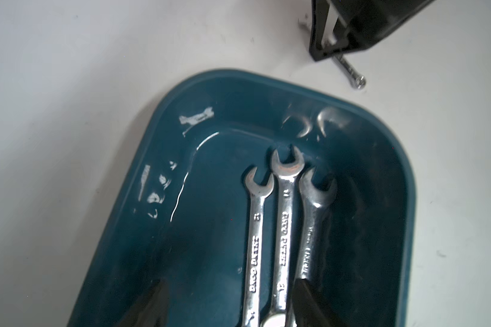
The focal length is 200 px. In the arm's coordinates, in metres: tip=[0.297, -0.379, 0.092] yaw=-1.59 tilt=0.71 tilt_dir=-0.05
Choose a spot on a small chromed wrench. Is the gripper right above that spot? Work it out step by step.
Small chromed wrench: pixel (285, 171)
Going straight down, the gripper lands at: (230, 260)
Error right in the image: about 0.049 m
Error up in the image: about 0.069 m
Image right, in the arm's axes = (cos(yaw), sin(yaw)) = (cos(-1.59), sin(-1.59)) = (-0.019, -1.000)
Image up, in the arm's axes = (-sin(yaw), cos(yaw)) = (1.000, -0.019)
Move = error right * image right + error up * image up = 0.049 * (-0.019, -1.000) + 0.069 * (1.000, -0.019) = (0.068, -0.050) m
New position = tip + move = (0.297, -0.379) + (0.068, -0.050) = (0.365, -0.429) m
Distance to move = sqrt(0.068^2 + (-0.050)^2) = 0.084 m
Lined up (within 0.02 m)? 0.084 >= 0.02, so no
